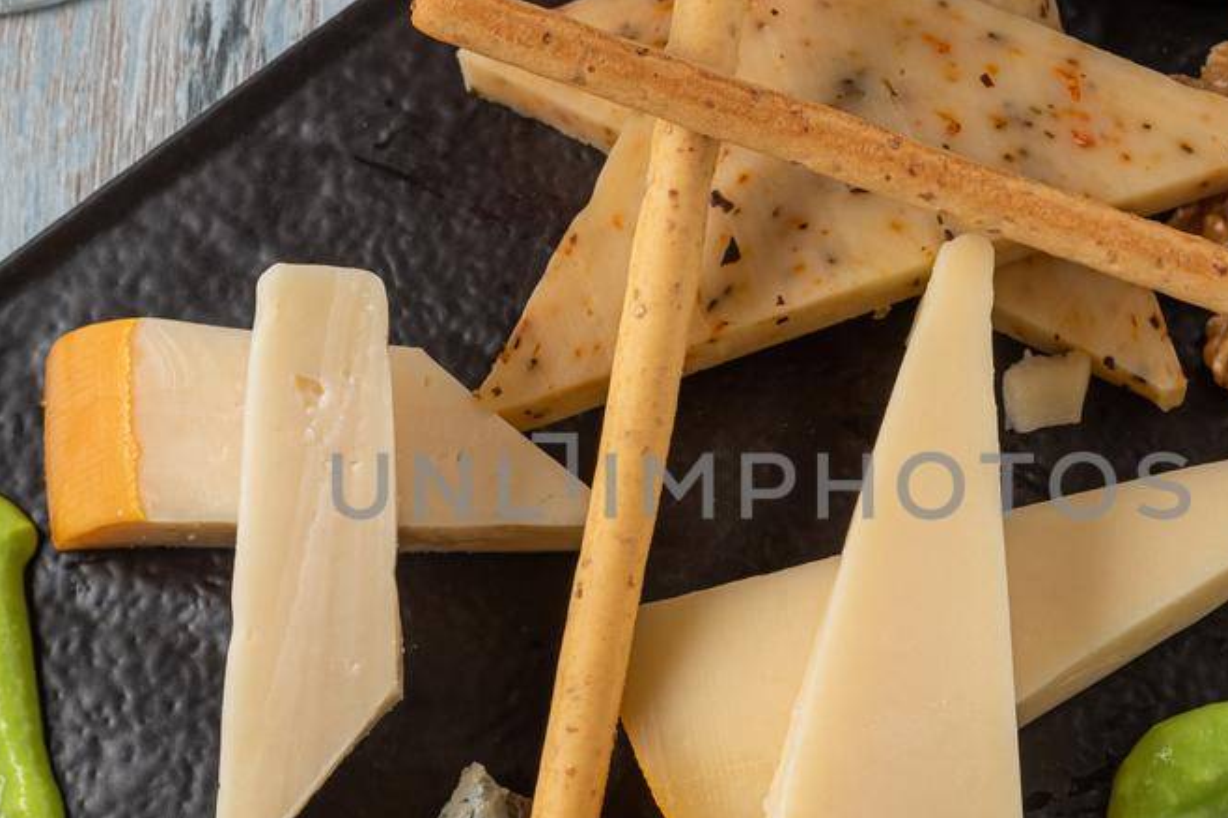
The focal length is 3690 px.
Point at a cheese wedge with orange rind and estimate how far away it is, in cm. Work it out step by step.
Position in the image: (191, 451)
Opposite edges: (47, 421), (585, 492)
Span in the image = √((585 − 47)² + (492 − 421)²) = 543 px
True span ≈ 7.2 cm
Depth = focal length × true span ÷ span in the image = 3690 × 7.2 ÷ 543 = 48.9 cm
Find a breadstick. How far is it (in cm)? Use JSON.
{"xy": [654, 340], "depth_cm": 48.2}
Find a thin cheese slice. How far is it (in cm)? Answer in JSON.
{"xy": [898, 770], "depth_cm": 46.9}
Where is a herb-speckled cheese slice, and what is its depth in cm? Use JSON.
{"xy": [878, 238], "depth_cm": 50.0}
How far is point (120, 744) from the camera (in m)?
0.495
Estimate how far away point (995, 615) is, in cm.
47.2
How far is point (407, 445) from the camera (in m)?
0.487
